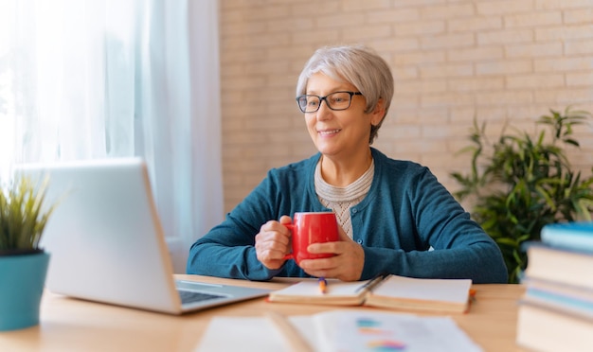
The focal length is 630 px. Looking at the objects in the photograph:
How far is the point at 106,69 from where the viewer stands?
2496 millimetres

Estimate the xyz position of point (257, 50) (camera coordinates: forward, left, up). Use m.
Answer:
(3.79, 0.24, 0.76)

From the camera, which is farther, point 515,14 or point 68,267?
point 515,14

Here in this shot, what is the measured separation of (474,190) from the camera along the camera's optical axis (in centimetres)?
334

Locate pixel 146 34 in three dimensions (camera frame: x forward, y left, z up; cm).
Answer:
(283, 68, 64)

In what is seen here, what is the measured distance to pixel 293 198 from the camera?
1.88 meters

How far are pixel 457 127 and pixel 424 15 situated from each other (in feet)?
2.12

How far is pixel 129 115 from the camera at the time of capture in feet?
8.66

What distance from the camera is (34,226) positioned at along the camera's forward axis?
1.00 metres

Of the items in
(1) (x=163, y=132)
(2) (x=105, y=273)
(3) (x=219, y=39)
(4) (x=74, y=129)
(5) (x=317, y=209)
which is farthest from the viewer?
(3) (x=219, y=39)

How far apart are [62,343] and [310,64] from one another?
3.80ft

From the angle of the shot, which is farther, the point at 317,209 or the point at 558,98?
the point at 558,98

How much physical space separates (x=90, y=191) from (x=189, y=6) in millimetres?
2468

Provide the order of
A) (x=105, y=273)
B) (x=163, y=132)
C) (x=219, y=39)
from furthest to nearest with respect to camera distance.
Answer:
1. (x=219, y=39)
2. (x=163, y=132)
3. (x=105, y=273)

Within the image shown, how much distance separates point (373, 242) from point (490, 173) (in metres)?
1.82

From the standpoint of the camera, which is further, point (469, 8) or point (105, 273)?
point (469, 8)

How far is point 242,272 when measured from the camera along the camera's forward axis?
149 centimetres

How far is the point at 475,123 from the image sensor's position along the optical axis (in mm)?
3322

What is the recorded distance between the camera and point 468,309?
1084mm

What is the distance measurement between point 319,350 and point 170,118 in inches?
93.8

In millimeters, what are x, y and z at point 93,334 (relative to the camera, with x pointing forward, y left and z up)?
(964, 313, -244)

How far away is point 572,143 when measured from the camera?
315cm

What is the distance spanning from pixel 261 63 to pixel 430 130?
1084mm
